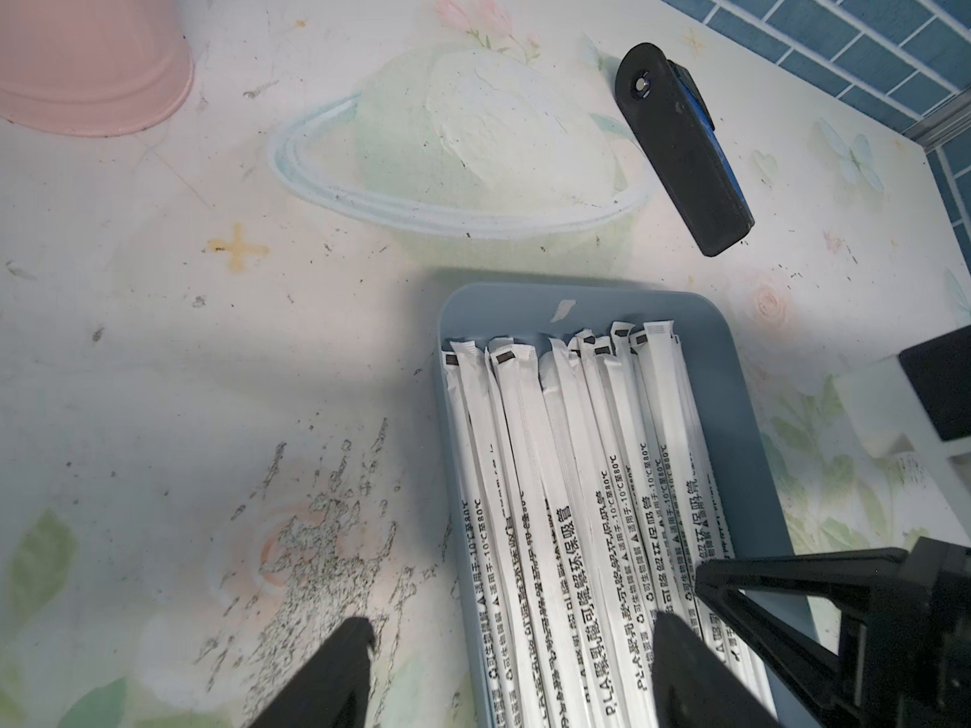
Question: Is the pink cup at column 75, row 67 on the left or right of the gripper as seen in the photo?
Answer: left

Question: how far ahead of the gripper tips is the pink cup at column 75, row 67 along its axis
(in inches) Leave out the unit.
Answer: 5.1

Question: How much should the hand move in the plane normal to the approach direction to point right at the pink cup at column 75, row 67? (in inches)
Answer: 6.5 to the left / 4.8 up

